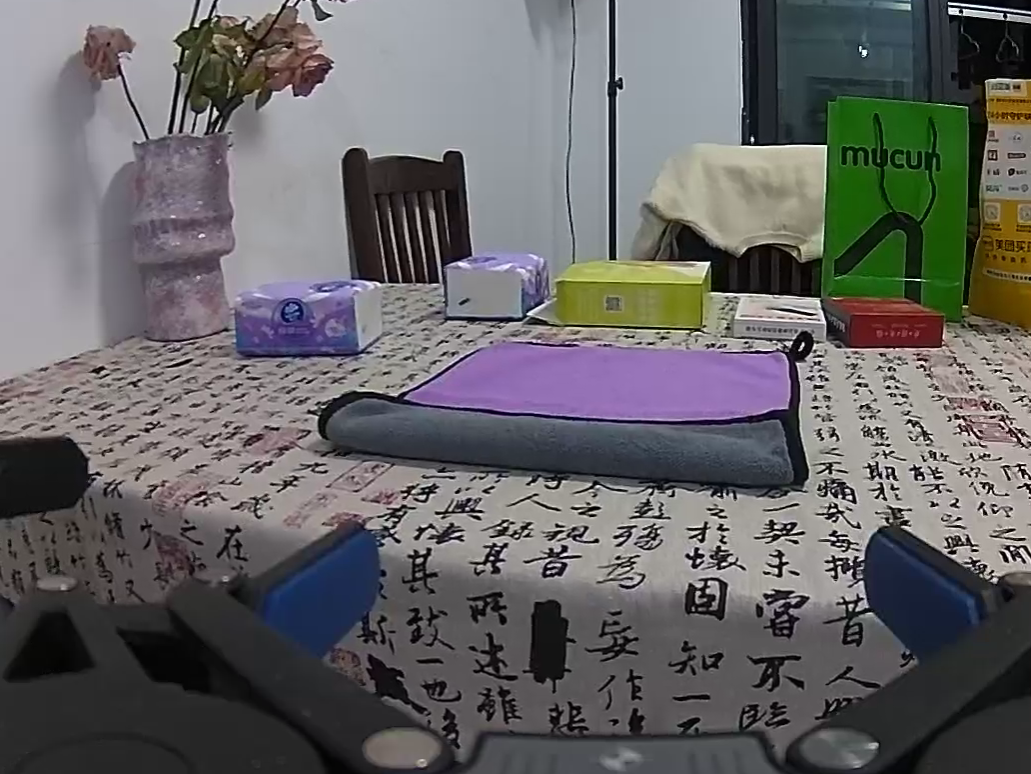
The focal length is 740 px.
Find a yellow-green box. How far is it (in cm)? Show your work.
Location: (634, 295)
Edges: (555, 294), (708, 295)
Size in pixels = √((708 − 555)² + (295 − 294)²) = 153 px
Real size ≈ 16.8 cm
Distance from the camera = focal length × real size ÷ size in pixels = 740 × 16.8 ÷ 153 = 81.3 cm
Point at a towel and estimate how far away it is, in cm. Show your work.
Location: (746, 195)
Edges: (728, 251), (729, 145)
Size in pixels = √((729 − 728)² + (251 − 145)²) = 106 px
Real size ≈ 25.7 cm
Distance from the camera = focal length × real size ÷ size in pixels = 740 × 25.7 ÷ 106 = 179.4 cm
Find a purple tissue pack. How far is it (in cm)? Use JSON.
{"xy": [335, 317], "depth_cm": 66.8}
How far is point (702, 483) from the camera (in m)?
0.400
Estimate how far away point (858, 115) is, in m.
0.824
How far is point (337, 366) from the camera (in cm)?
64.9
